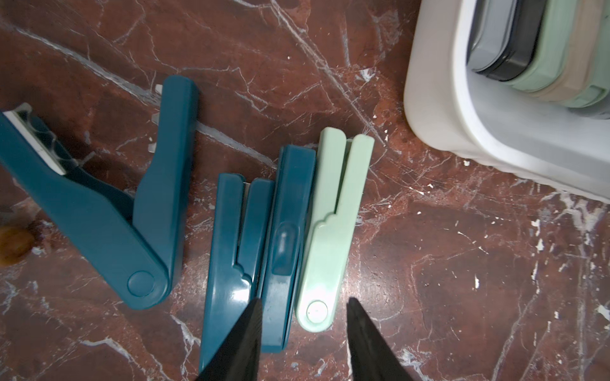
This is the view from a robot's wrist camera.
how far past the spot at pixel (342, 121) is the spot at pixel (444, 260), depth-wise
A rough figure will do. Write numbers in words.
Twenty-eight millimetres.
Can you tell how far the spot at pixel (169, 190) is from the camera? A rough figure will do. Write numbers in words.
One hundred thirty-seven millimetres.
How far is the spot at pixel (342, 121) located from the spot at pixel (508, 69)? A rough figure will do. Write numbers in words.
One hundred thirty-five millimetres.
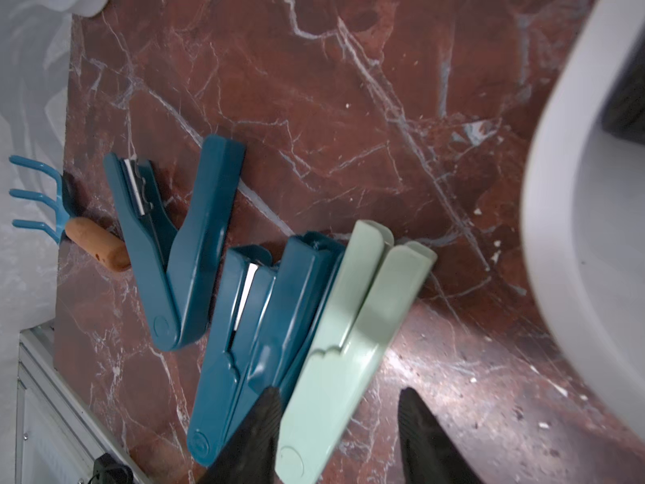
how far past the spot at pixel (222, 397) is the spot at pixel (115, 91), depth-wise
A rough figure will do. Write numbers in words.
Seventy-three millimetres.
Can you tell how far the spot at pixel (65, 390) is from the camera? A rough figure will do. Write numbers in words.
Three hundred forty-two millimetres.
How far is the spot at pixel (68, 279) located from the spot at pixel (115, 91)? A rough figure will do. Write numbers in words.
Two hundred millimetres.
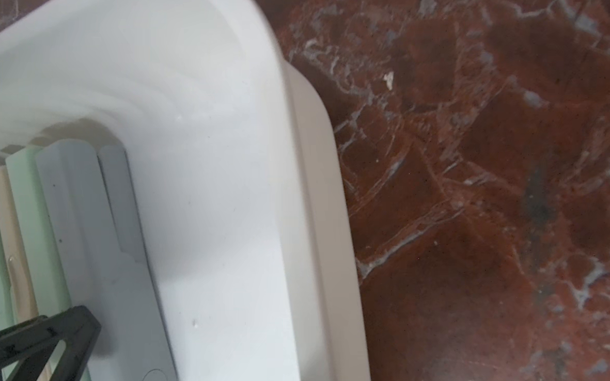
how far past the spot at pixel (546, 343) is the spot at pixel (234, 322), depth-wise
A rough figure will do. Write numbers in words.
Fifty-nine millimetres.
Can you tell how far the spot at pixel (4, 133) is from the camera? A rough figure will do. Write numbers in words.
Two hundred three millimetres.
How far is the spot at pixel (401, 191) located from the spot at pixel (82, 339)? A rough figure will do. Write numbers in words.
One hundred fifty-eight millimetres.
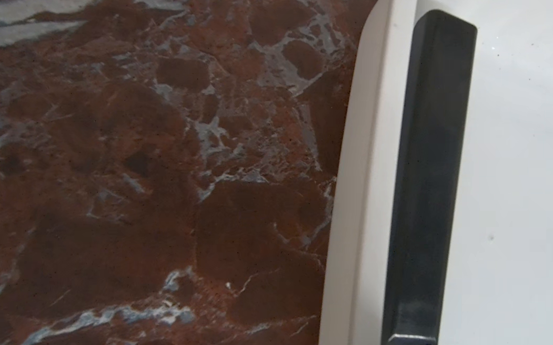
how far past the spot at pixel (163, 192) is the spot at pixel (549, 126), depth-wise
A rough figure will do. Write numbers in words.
Forty-one millimetres.
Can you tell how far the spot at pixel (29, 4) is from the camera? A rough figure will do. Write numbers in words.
One hundred fifty-one millimetres.
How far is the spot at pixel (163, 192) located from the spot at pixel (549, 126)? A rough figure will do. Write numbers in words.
Two hundred twenty-one millimetres.
